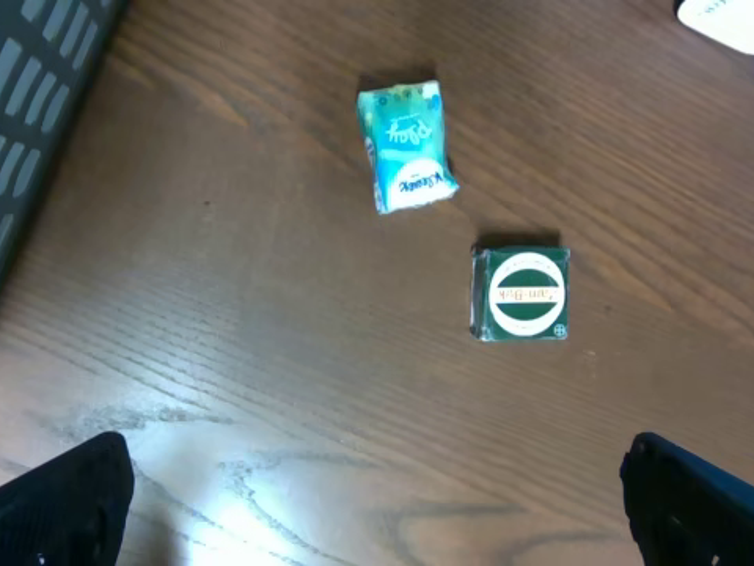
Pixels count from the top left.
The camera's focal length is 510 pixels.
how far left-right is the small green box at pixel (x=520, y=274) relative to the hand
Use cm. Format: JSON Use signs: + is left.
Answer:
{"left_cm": -10.0}
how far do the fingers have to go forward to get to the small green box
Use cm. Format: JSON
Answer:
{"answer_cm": 24.0}
